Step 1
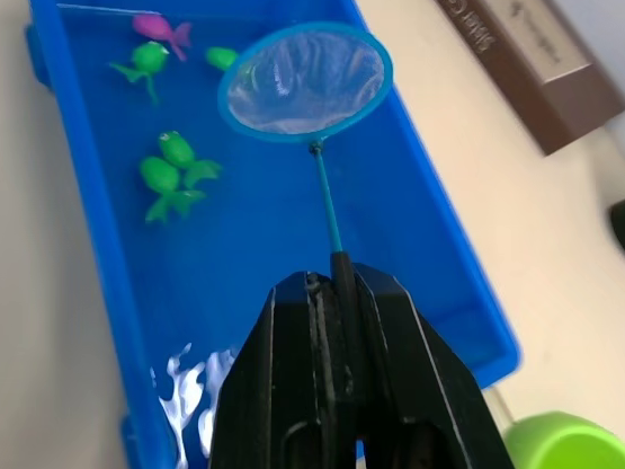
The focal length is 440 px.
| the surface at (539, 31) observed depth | 48.1 cm |
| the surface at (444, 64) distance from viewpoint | 44.2 cm |
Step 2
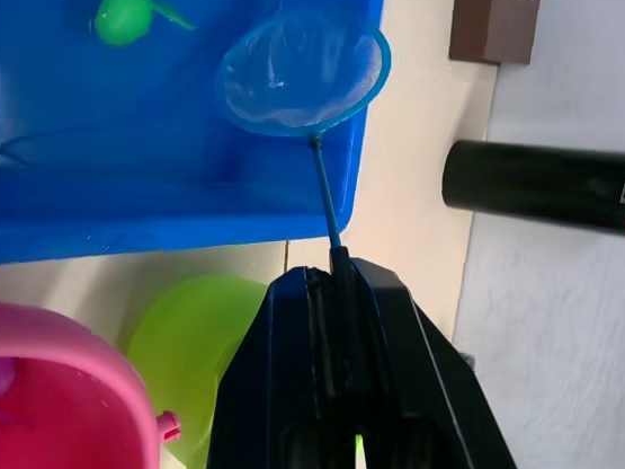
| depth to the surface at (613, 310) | 49.9 cm |
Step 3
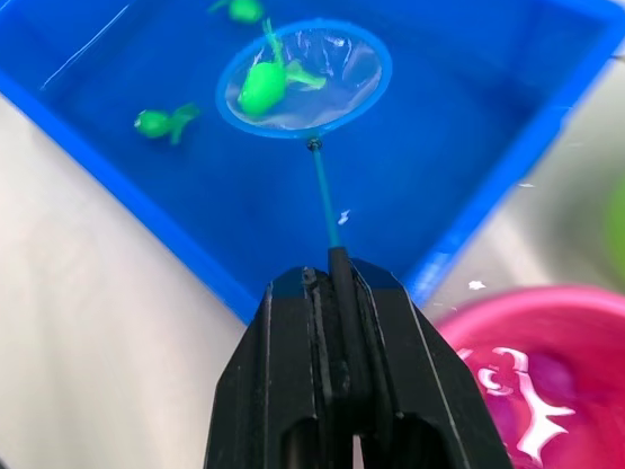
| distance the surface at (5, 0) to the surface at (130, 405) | 23.9 cm |
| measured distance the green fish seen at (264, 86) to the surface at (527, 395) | 17.7 cm |
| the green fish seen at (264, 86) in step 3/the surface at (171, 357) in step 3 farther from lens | the surface at (171, 357) in step 3 |
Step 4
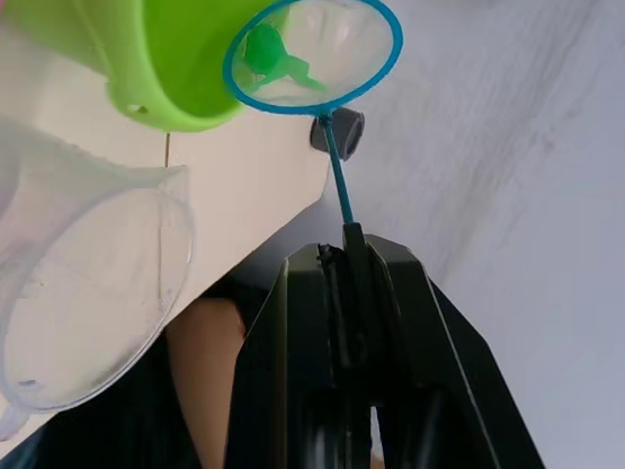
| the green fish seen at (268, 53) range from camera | 18.4 cm |
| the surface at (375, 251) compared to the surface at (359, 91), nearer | the surface at (375, 251) |
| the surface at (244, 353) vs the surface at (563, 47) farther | the surface at (563, 47) |
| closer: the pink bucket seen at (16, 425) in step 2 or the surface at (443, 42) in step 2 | the pink bucket seen at (16, 425) in step 2 |
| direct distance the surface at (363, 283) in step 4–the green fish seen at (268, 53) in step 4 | 14.0 cm |
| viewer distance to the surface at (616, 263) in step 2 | 48.8 cm |
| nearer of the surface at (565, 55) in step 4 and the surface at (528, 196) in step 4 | the surface at (565, 55) in step 4 |
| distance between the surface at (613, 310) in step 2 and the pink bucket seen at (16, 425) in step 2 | 56.6 cm |
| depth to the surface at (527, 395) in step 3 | 19.1 cm |
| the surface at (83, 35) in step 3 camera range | 28.5 cm |
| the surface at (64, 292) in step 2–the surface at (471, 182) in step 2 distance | 38.4 cm |
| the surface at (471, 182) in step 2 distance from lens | 45.1 cm |
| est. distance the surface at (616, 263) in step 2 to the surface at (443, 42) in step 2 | 31.0 cm |
